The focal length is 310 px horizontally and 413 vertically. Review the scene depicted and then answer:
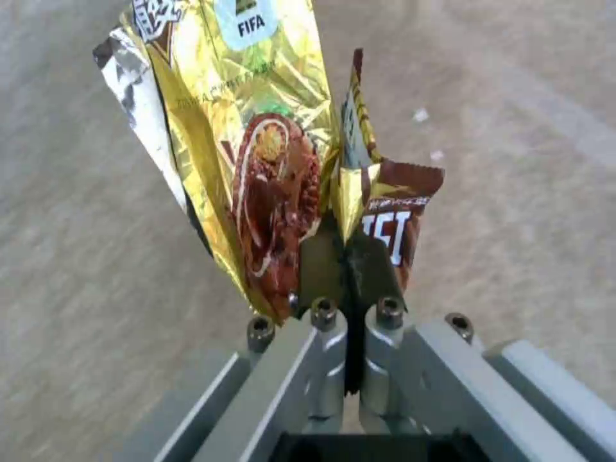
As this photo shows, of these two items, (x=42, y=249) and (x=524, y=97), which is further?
(x=524, y=97)

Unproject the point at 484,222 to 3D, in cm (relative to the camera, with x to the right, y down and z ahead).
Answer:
(13.5, -0.5, 23.9)

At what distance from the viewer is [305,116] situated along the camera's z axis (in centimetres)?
14.1

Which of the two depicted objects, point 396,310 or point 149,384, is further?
point 149,384

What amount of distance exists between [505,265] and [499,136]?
10.2 centimetres

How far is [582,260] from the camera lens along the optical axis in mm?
238

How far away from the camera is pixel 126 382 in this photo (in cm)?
16.2

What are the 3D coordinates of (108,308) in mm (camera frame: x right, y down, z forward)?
(-113, 33, 176)

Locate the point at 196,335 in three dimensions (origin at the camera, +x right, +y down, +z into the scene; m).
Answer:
(-0.064, 0.044, 0.177)

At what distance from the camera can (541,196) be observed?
25.8 cm

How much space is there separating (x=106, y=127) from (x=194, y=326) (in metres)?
0.133

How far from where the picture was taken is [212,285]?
0.191m

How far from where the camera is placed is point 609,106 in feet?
1.049

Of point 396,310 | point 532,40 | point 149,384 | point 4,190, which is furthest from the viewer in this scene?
point 532,40

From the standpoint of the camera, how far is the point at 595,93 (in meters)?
0.325

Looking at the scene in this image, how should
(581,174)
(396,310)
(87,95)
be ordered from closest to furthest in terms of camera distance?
1. (396,310)
2. (87,95)
3. (581,174)

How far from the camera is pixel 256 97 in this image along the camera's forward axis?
14.0cm

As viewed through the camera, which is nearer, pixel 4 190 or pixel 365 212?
pixel 365 212

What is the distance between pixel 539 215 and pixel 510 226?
1.23 inches

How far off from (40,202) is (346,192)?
19.8cm

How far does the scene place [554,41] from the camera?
1.159 feet

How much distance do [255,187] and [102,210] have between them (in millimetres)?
121

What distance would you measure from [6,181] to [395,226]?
0.238 meters
